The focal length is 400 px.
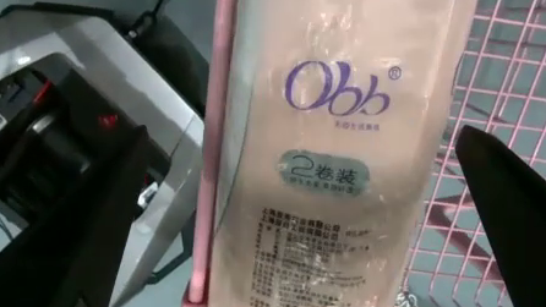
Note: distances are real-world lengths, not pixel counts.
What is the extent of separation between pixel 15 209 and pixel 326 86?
72.3cm

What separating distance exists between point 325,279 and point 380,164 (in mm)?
43

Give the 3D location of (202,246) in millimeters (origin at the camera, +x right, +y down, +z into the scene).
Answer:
(-31, 41, 175)

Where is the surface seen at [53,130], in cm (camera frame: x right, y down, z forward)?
(-37.5, -3.9, 68.3)

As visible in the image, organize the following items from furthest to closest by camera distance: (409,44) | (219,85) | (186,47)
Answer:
(186,47), (219,85), (409,44)

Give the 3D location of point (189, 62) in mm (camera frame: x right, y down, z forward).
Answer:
(-171, -184, 819)

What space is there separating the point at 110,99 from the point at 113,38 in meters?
0.10

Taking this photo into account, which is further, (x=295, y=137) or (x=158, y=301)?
(x=158, y=301)

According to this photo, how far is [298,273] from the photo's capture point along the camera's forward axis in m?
0.13

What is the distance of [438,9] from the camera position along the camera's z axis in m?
0.10

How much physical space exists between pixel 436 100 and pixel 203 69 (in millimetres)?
756

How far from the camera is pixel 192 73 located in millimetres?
827

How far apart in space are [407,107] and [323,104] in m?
0.02

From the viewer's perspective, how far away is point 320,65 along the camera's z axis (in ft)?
0.34

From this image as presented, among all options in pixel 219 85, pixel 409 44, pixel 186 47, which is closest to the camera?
pixel 409 44

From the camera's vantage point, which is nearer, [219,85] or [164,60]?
[219,85]

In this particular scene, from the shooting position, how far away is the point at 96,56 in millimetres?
607

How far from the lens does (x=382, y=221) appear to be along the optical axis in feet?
0.40

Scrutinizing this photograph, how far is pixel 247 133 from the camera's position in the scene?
120mm

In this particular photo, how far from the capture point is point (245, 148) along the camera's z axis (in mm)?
122

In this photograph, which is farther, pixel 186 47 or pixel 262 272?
pixel 186 47

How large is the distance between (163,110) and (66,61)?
16.0 cm

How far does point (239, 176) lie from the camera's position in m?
0.13
